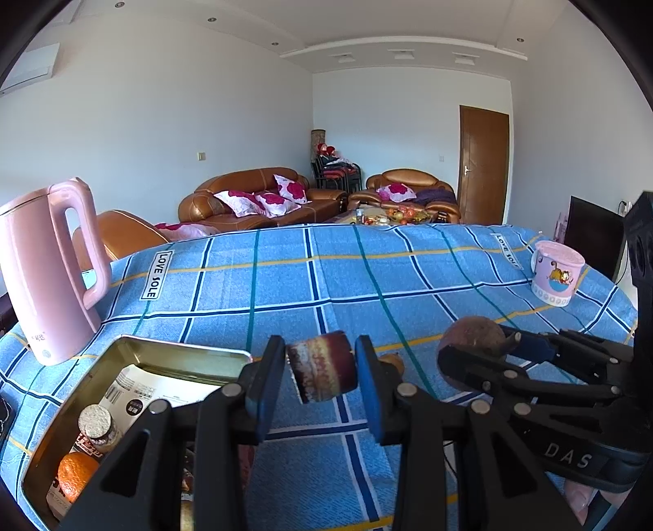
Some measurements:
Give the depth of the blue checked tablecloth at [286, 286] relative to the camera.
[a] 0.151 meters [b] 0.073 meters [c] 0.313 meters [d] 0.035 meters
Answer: c
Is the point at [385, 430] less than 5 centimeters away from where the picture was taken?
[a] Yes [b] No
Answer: b
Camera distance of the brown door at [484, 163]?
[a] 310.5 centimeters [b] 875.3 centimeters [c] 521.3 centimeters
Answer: a
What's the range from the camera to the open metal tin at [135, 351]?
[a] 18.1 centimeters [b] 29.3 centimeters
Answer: a
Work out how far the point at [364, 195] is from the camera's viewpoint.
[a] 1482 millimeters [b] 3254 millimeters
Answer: b
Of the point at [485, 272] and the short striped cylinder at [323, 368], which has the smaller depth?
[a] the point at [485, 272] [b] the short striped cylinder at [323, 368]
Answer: b
